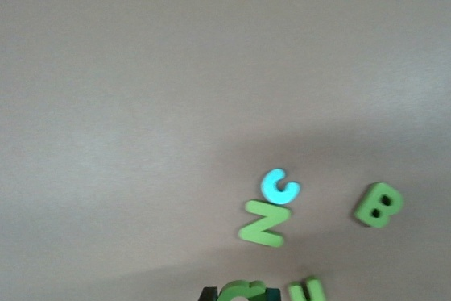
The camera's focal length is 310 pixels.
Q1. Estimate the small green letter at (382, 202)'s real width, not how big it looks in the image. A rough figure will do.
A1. The width of the small green letter at (382, 202) is 1 inch.

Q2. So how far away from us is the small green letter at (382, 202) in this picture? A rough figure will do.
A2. The depth at the small green letter at (382, 202) is 9 inches.

